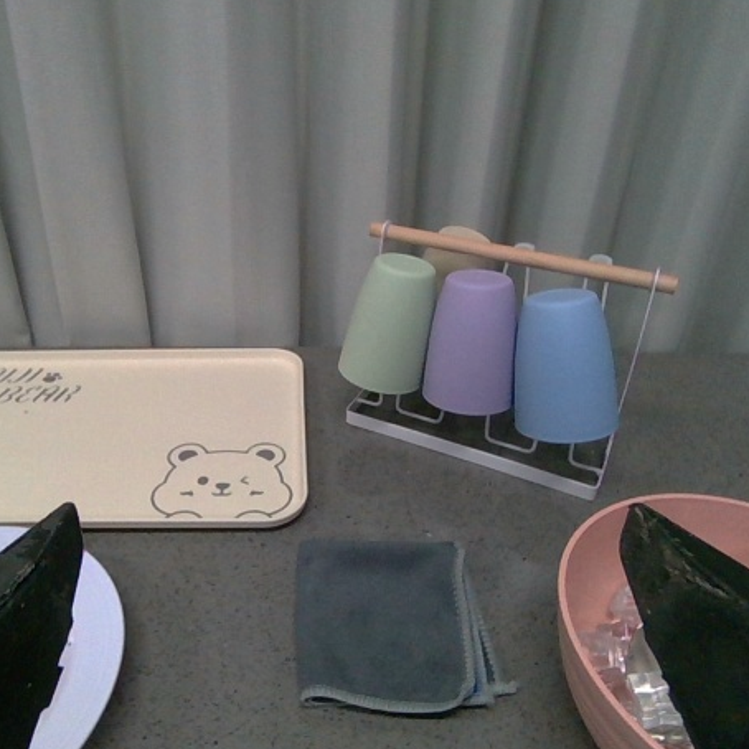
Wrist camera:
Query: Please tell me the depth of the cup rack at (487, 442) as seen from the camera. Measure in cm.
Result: 59.8 centimetres.
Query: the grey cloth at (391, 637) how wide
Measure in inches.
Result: 4.9 inches.
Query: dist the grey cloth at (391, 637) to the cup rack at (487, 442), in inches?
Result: 9.3 inches.
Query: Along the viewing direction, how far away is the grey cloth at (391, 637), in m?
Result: 0.421 metres.
